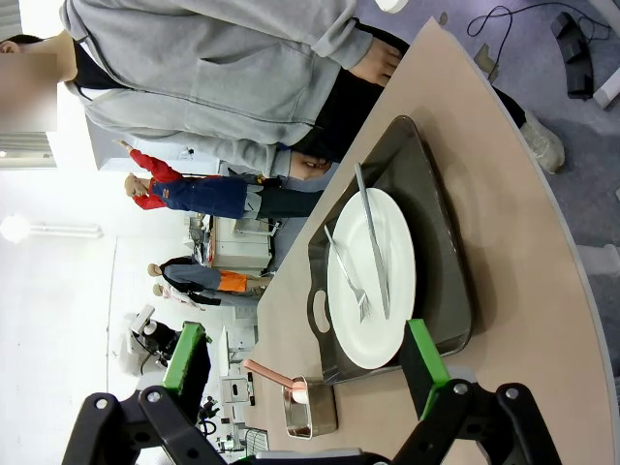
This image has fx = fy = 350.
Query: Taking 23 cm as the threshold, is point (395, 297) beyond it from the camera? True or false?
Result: true
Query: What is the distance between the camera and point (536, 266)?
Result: Approximately 25.5 cm.
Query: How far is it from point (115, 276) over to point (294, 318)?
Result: roughly 475.9 cm
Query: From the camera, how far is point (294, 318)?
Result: 87.6 cm, roughly.
